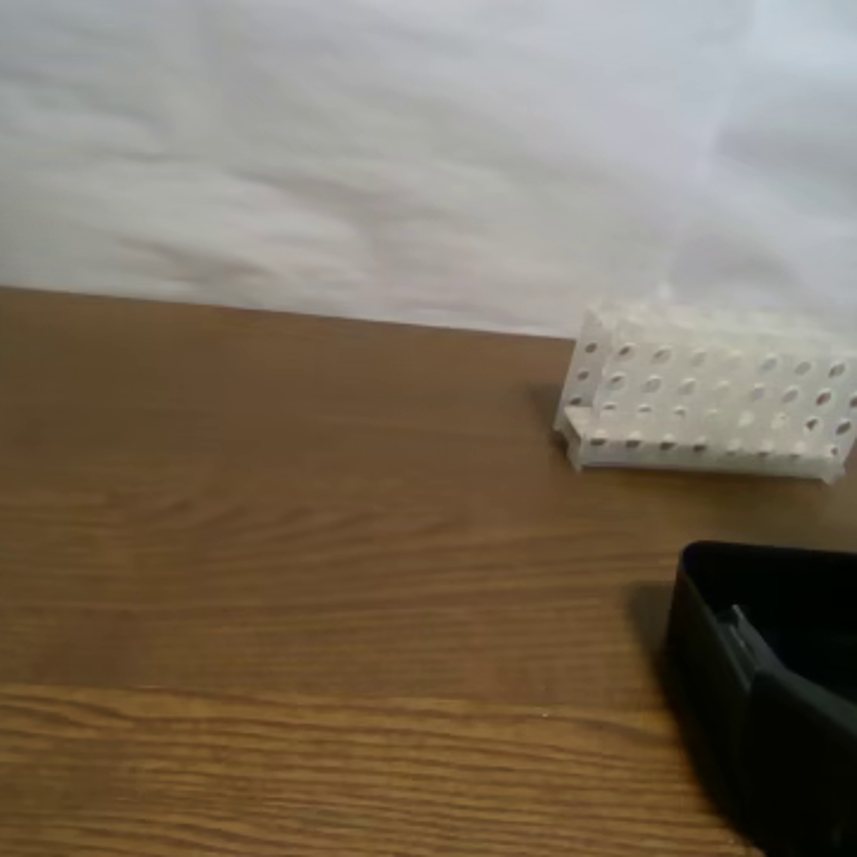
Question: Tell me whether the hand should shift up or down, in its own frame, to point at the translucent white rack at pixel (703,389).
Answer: down

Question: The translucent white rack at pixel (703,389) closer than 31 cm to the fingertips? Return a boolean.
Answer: false

